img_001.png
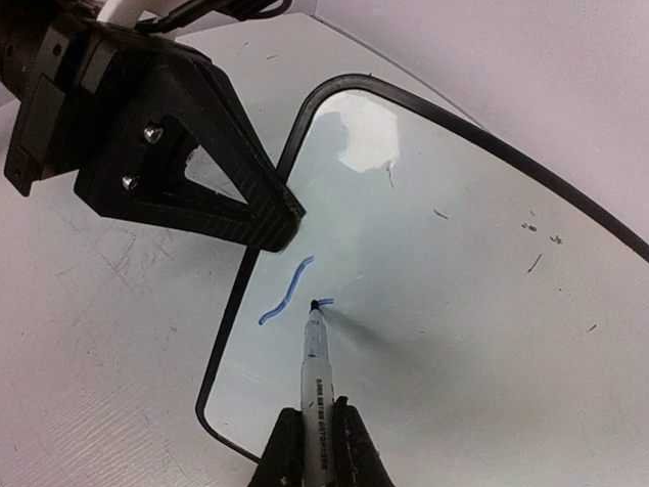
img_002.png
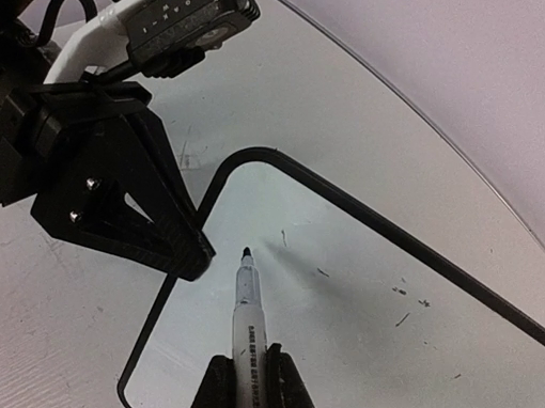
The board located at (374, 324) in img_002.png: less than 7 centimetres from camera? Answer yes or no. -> no
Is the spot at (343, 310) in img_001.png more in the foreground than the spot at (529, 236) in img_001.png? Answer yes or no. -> no
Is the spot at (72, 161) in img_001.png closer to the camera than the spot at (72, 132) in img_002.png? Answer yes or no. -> yes
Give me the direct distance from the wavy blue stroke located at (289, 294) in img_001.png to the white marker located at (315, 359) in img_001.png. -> 3.9 centimetres
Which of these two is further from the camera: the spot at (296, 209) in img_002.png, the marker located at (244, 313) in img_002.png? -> the spot at (296, 209) in img_002.png
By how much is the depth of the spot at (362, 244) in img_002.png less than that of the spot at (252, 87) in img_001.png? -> 29.0 centimetres
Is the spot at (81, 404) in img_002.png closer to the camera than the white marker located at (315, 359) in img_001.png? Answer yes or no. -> no
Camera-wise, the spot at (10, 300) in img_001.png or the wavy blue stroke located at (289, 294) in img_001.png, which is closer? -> the wavy blue stroke located at (289, 294) in img_001.png
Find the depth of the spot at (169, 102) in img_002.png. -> 42.7 centimetres
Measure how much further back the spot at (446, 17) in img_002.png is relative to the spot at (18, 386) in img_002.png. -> 24.7 centimetres
